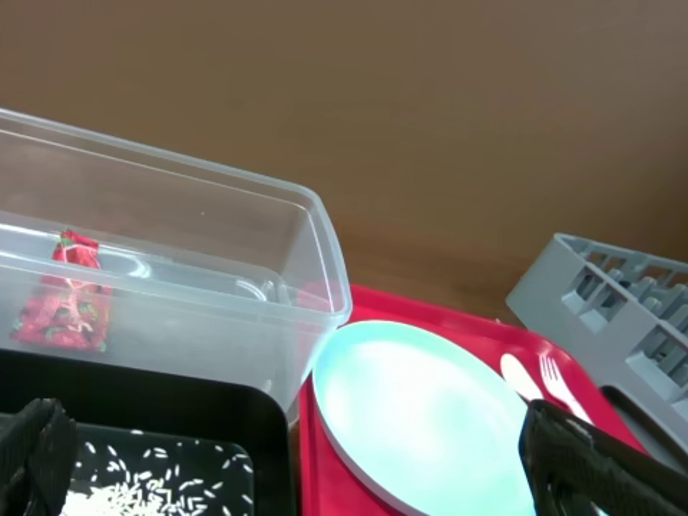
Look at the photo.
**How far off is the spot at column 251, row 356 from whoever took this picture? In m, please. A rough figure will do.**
~0.26 m

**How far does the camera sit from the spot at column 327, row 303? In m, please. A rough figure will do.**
~0.29 m

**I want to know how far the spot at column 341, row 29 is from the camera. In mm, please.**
~528 mm

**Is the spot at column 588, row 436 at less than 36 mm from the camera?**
No

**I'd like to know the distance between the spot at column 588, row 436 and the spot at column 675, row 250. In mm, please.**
~872 mm

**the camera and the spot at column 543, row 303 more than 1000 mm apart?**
No

